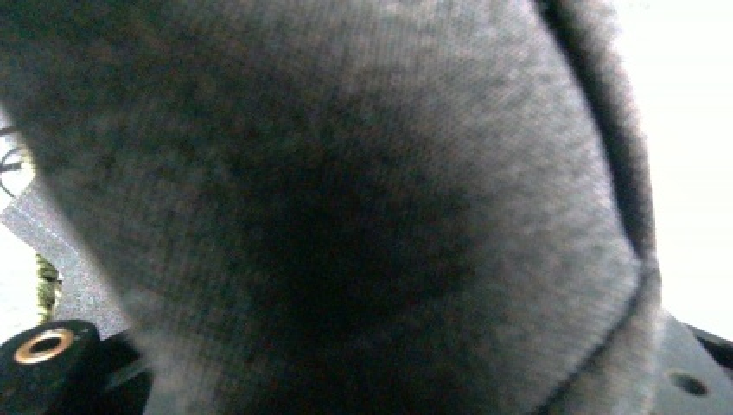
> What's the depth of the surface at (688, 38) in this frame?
About 38.5 centimeters
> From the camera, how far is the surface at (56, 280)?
About 17.0 centimeters
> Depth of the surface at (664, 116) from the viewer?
About 36.4 centimeters
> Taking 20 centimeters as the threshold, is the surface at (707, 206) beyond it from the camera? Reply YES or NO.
YES
